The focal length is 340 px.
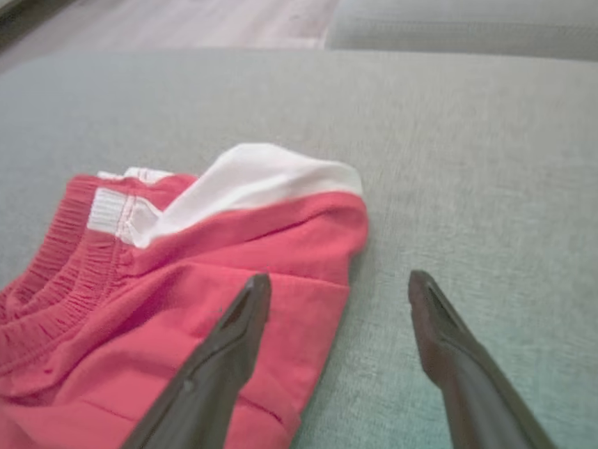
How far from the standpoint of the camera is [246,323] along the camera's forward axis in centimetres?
8.6

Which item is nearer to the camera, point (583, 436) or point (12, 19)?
point (583, 436)

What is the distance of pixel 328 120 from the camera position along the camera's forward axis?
247 mm

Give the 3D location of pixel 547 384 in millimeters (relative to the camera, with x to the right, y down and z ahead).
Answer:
(98, 63, 119)

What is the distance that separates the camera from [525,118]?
0.695ft

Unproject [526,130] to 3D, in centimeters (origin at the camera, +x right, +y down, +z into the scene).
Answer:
(14.2, -5.9, 20.4)

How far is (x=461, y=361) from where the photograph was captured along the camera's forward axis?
70mm

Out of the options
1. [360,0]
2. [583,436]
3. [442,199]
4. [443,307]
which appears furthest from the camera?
[360,0]

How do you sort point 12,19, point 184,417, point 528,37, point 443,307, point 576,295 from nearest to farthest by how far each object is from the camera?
point 184,417, point 443,307, point 576,295, point 528,37, point 12,19

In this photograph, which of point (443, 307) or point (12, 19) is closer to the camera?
point (443, 307)

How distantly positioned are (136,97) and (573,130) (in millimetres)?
345

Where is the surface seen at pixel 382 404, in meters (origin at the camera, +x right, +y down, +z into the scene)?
(0.034, 0.073, 0.130)

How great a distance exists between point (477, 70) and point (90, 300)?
0.297 metres

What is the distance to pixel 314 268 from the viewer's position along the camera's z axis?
144 millimetres

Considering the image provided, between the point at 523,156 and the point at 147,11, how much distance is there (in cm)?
182.8

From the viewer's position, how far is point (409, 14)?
1.402 feet

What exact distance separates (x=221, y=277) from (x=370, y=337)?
69 mm

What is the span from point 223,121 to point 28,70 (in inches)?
14.01

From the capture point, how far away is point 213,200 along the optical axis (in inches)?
6.17

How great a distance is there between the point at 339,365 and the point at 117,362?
0.087 metres

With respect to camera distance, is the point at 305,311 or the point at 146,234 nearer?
the point at 305,311

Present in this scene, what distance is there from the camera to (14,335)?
14.3cm

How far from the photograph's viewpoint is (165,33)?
4.623 feet
